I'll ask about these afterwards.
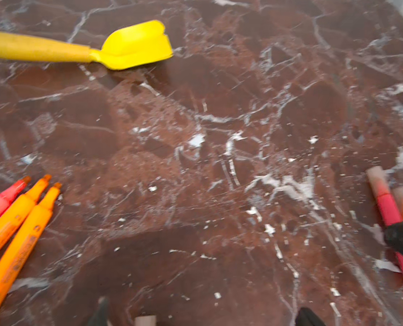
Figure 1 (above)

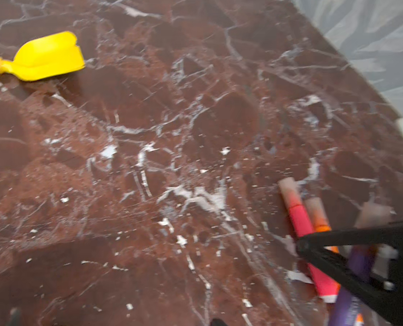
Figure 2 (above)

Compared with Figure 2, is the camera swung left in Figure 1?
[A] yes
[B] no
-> [A]
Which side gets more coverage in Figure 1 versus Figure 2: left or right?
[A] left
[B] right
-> [A]
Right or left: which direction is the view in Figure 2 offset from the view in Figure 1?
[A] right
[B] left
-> [A]
